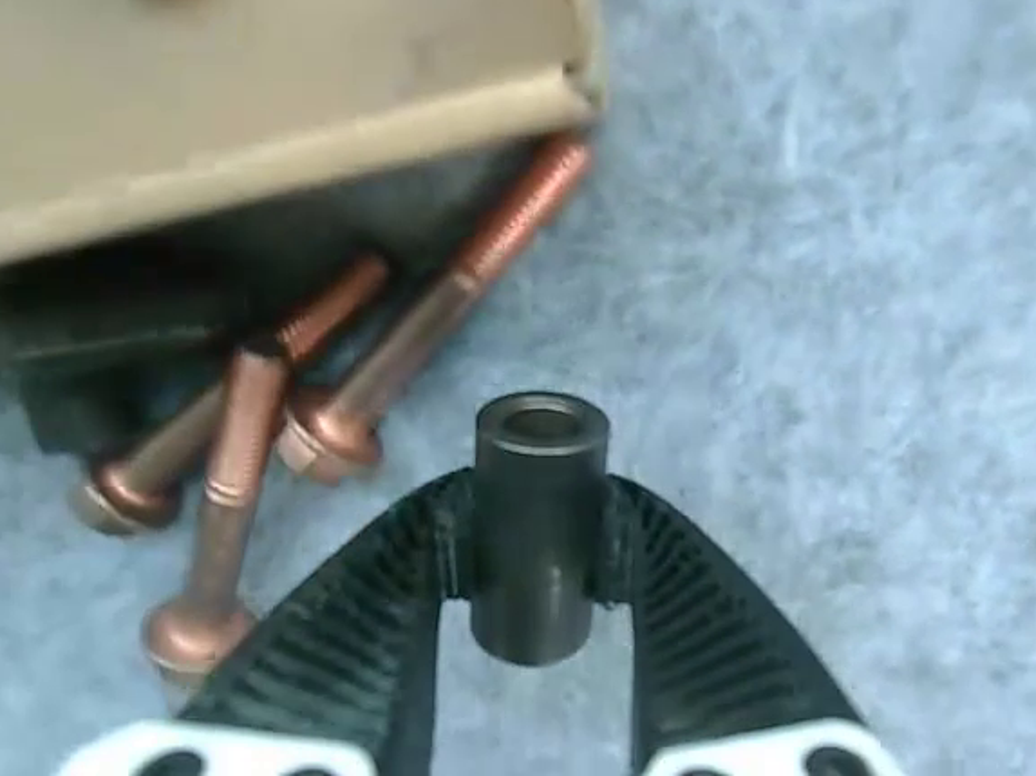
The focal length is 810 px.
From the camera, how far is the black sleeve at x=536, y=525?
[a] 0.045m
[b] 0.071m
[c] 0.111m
[c]

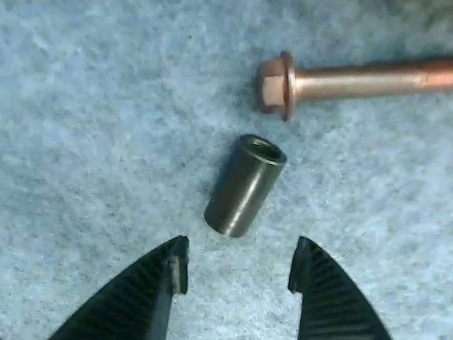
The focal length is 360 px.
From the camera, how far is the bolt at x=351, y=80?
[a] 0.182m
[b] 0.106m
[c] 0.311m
[b]

